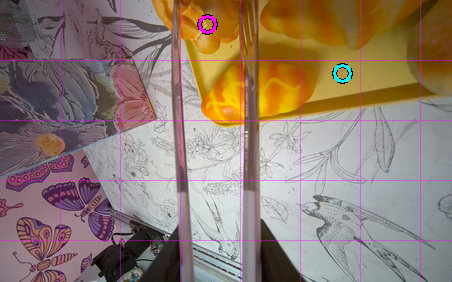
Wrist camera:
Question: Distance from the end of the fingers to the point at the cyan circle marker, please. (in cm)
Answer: 16.0cm.

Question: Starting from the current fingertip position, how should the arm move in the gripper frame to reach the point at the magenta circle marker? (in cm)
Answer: 1.2cm left, 10.7cm up and 8.7cm forward.

